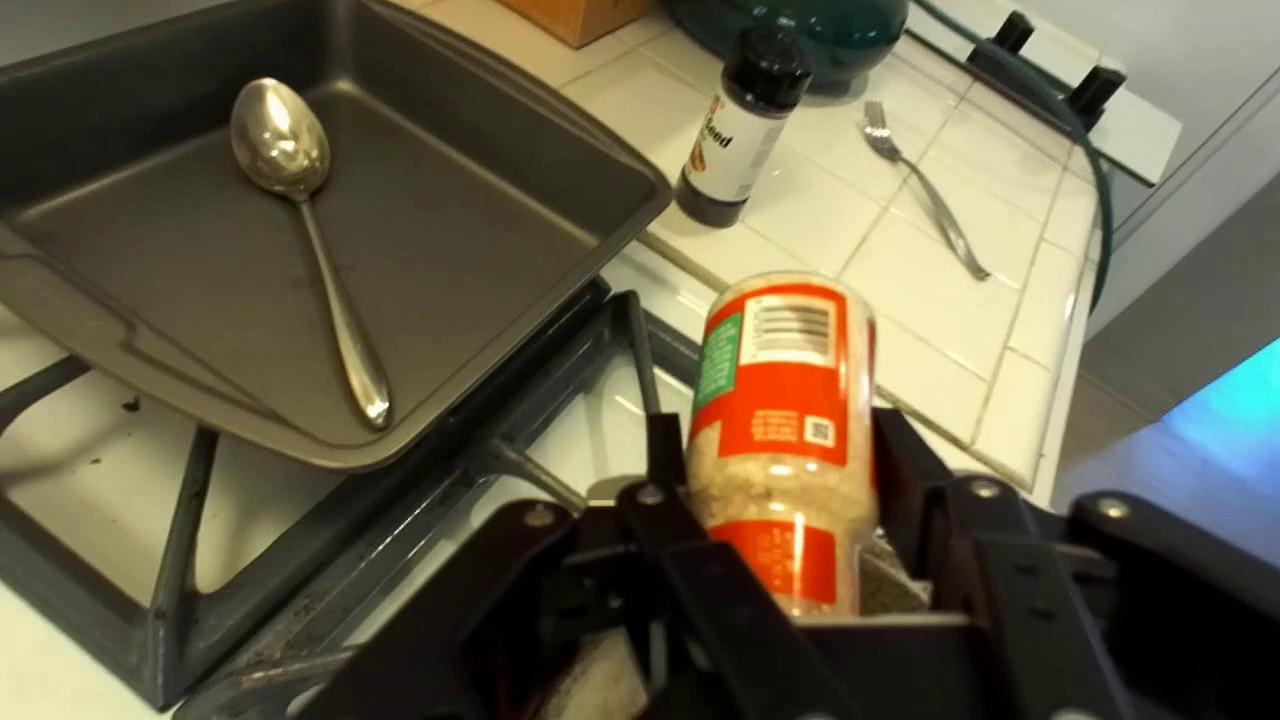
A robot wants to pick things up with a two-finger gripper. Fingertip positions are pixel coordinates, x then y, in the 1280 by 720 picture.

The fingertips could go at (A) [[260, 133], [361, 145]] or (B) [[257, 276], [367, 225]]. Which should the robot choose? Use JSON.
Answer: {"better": "B", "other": "finger_hits_object"}

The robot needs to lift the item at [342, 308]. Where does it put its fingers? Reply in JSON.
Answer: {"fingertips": [[282, 259], [355, 253]]}

